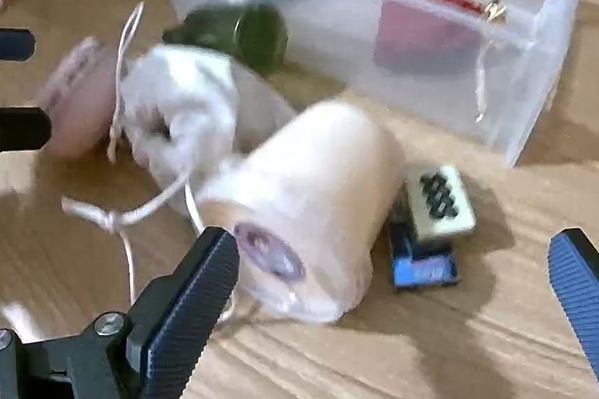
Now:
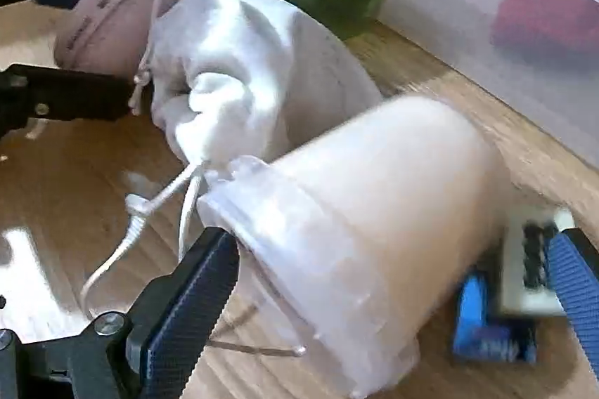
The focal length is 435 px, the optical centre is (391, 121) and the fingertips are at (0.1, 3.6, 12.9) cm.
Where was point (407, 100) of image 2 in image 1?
[319, 108]
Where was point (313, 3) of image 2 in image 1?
[236, 54]
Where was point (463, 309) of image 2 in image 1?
[395, 253]
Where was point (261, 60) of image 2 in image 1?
[217, 96]
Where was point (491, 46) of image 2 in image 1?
[375, 65]
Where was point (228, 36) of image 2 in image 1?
[190, 82]
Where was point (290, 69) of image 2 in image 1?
[236, 101]
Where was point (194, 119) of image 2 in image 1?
[175, 146]
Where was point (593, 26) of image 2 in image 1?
[451, 35]
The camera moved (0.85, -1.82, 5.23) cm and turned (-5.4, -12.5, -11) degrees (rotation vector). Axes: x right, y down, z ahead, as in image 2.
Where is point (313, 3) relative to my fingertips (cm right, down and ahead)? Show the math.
Same point in image 1: (236, 54)
Lens distortion: too large to triangulate
Depth by eye ~ 16.1 cm
Right of the camera ~ -3.0 cm
Down from the camera ~ -4.6 cm
From the fingertips = (right, down, depth) - fingertips = (-3.0, -4.6, 16.1) - (0.1, 3.6, 12.9) = (-3.1, -8.2, 3.2) cm
Between the fingers? no
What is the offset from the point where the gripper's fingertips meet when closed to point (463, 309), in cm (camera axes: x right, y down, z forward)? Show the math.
Same point in image 1: (395, 253)
Lens distortion: too large to triangulate
Depth by eye ~ 12.3 cm
Right of the camera ~ 2.2 cm
Down from the camera ~ 5.8 cm
From the fingertips = (right, down, depth) - fingertips = (2.2, 5.8, 12.3) - (0.1, 3.6, 12.9) = (2.1, 2.2, -0.6) cm
Between the fingers? no
